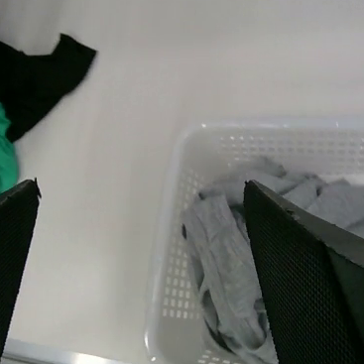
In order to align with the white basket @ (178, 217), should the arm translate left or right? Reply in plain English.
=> Relative to the gripper, the white basket @ (178, 217) is on the right.
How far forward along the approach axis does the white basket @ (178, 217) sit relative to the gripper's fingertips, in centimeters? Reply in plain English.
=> In the pointing direction, the distance still to close between the jaws and the white basket @ (178, 217) is 12.0 cm.
